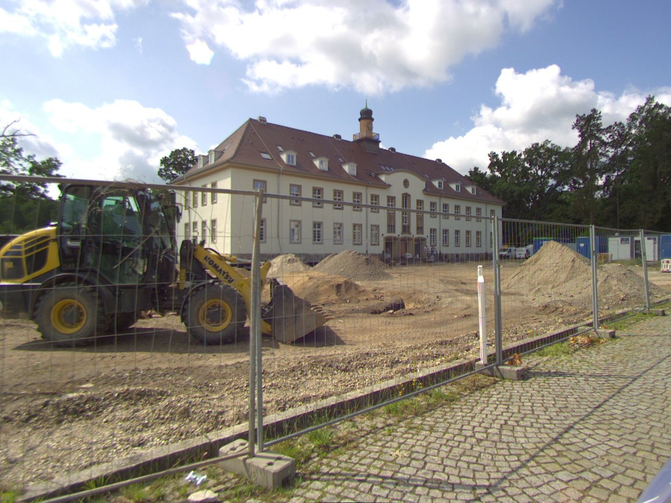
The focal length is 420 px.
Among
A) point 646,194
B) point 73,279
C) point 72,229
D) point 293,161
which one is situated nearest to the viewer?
point 73,279

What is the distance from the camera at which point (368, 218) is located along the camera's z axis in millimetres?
51282

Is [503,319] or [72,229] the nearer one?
[72,229]

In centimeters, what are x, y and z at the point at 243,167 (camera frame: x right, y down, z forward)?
(-888, -791, 4096)

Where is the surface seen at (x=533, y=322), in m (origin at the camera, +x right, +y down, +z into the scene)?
(4.45, 1.55, 9.19)

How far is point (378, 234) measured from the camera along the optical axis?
172 ft

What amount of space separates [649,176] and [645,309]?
200 feet

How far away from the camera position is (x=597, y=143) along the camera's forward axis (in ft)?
211

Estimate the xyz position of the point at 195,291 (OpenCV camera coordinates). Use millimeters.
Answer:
(-2239, 609, 6815)

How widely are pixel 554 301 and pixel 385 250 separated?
133 feet

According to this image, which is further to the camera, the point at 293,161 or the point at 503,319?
the point at 293,161

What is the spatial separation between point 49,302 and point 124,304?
1.02 metres

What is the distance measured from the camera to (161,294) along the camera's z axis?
750cm

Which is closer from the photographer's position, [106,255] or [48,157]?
[106,255]

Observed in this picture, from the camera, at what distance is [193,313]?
6750 millimetres

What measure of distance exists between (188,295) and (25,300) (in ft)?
7.74

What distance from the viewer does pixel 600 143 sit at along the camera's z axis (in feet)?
220

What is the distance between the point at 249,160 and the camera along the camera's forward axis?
41047mm

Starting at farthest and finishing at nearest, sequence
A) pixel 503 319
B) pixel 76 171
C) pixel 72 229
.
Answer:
pixel 503 319 > pixel 72 229 > pixel 76 171

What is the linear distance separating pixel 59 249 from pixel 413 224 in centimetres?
5216

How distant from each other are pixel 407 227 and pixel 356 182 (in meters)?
10.8

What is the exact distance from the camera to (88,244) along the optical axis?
6.71 metres

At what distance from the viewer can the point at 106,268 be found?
6.76 meters
